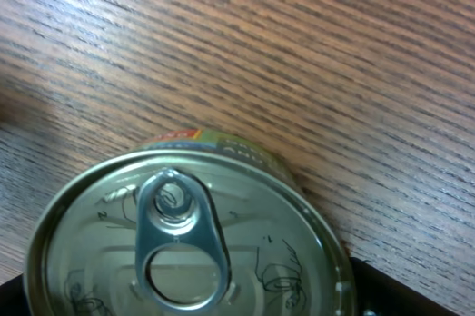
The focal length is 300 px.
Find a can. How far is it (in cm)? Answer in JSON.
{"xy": [183, 240], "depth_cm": 7.4}
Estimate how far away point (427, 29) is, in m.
0.077
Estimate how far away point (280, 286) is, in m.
0.076
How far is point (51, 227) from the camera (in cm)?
7.4
